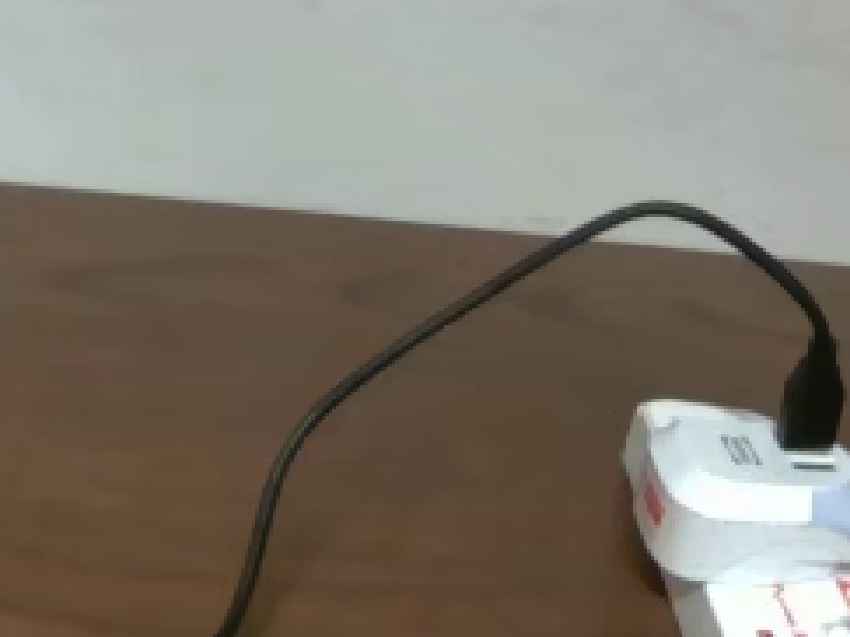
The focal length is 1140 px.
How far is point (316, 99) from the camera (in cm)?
58.5
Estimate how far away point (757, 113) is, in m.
0.581
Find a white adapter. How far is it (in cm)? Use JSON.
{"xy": [757, 516], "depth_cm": 33.1}
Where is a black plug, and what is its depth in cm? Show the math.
Location: (809, 411)
Edge pixels: (809, 344), (809, 449)
Apparent size = 449 - 344 = 105 px
True size ~ 3.3 cm
Depth = focal length * true size / apparent size = 1140 * 3.3 / 105 = 35.8 cm
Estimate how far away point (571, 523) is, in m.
0.399
